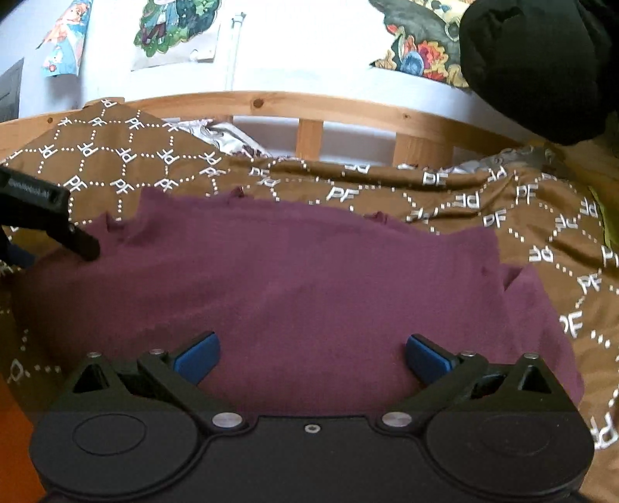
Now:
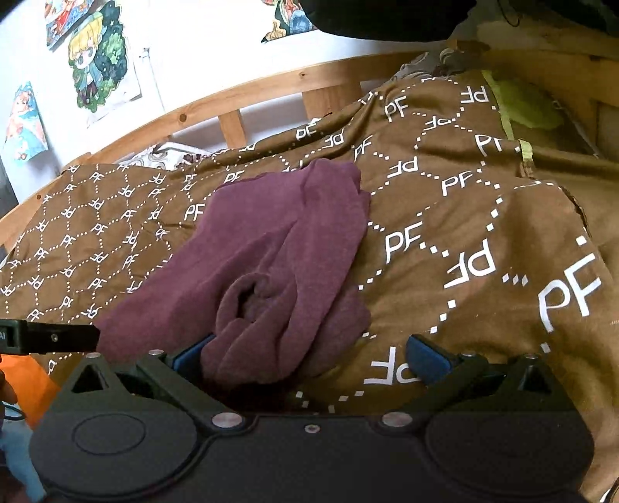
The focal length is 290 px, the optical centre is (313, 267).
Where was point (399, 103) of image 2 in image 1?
[530, 190]
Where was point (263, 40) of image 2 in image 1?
[371, 64]
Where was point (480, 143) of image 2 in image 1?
[605, 255]
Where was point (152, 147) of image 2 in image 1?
[206, 120]
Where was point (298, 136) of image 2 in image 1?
[425, 180]
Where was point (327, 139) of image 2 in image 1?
[458, 196]
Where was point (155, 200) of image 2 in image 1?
[211, 181]
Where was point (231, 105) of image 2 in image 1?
[318, 114]
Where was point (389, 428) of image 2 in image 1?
on the gripper
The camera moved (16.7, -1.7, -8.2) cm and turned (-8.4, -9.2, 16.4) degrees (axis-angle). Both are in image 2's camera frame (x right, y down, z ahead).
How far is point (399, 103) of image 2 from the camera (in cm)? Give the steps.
In image 1: (530, 190)
Lens distortion: too large to triangulate
Depth ≈ 29.5 cm
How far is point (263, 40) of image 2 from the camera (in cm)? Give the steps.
In image 1: (371, 64)
Lens distortion: too large to triangulate
Depth ≈ 48.4 cm
